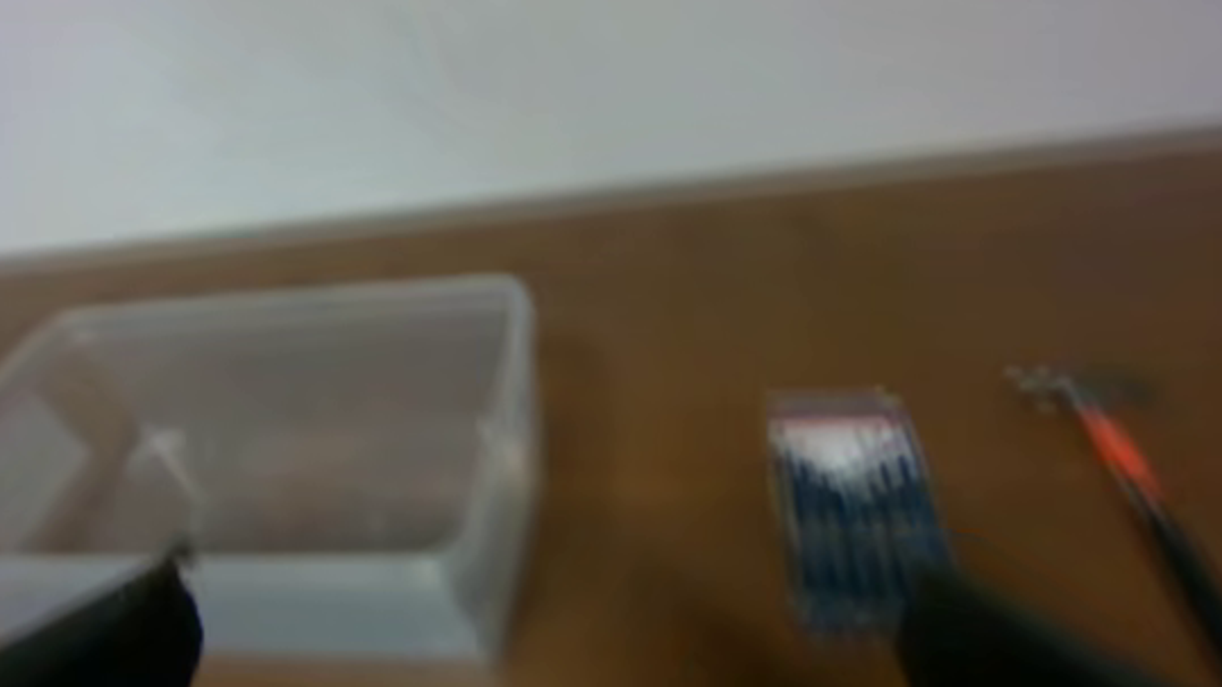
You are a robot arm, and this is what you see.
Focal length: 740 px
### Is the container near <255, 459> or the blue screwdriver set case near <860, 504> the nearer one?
The blue screwdriver set case is nearer.

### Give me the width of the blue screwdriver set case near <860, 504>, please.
About 8cm.

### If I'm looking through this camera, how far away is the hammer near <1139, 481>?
Looks like 35cm.

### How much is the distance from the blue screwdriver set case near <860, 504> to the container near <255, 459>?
My estimate is 36cm.

